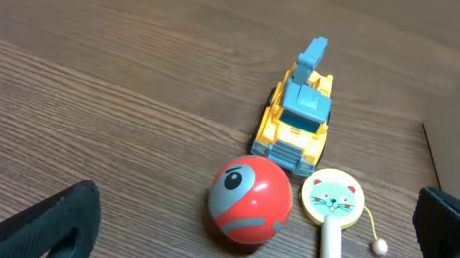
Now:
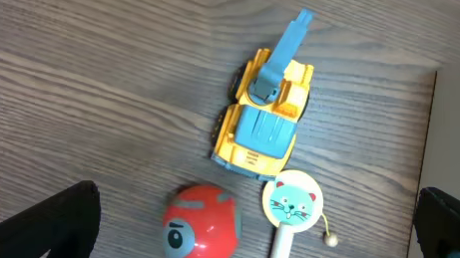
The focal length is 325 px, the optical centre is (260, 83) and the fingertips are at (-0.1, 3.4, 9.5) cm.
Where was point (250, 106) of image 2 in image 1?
[292, 84]
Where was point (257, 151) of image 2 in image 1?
[302, 120]
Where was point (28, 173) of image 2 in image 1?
[62, 156]
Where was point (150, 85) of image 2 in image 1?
[191, 103]
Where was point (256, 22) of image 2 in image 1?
[275, 77]
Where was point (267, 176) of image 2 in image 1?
[308, 163]
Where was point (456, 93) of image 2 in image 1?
[444, 123]
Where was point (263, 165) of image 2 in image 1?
[305, 142]
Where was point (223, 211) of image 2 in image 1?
[277, 172]
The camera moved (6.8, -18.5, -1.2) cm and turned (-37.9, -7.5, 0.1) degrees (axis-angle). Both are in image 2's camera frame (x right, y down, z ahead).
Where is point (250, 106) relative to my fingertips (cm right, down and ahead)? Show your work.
Match in image 1: (292, 84)
Lens distortion: small
With the camera's turn undone = (292, 84) rotated by (37.9, 7.5, -0.1) degrees = (352, -173)
Parallax in y = -173 − 106 = -279 px
Pixels from centre = -173 − 83 = -256 px
Depth = (focal length × move down − pixels from centre × move ahead) ÷ parallax = (325 × (-18.5) − (-256) × (-1.2)) ÷ (-279) = (-6012.5 − 307.2) ÷ (-279) = -6319.7 ÷ (-279) = 22.7 cm
Right of the camera = (x − centre x) × depth ÷ focal length = (250 − 260) × 22.7 ÷ 325 = -0.7 cm
Down from the camera = (y − centre y) × depth ÷ focal length = (106 − 83) × 22.7 ÷ 325 = 1.6 cm
From the fingertips = (right, down, depth) − fingertips = (-0.7, 1.6, 22.7) − (-0.1, 3.4, 9.5) = (-0.6, -1.8, 13.2) cm
Between the fingers? no
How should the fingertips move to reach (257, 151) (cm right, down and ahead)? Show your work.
Match in image 1: (302, 120)
Lens distortion: small
With the camera's turn undone = (302, 120) rotated by (37.9, 7.5, -0.1) degrees = (359, -118)
Parallax in y = -118 − 151 = -269 px
Pixels from centre = -118 − 83 = -201 px
Depth = (focal length × move down − pixels from centre × move ahead) ÷ parallax = (325 × (-18.5) − (-201) × (-1.2)) ÷ (-269) = (-6012.5 − 241.2) ÷ (-269) = -6253.7 ÷ (-269) = 23.2 cm
Right of the camera = (x − centre x) × depth ÷ focal length = (257 − 260) × 23.2 ÷ 325 = -0.2 cm
Down from the camera = (y − centre y) × depth ÷ focal length = (151 − 83) × 23.2 ÷ 325 = 4.9 cm
From the fingertips = (right, down, depth) − fingertips = (-0.2, 4.9, 23.2) − (-0.1, 3.4, 9.5) = (-0.1, 1.5, 13.7) cm
Between the fingers? no
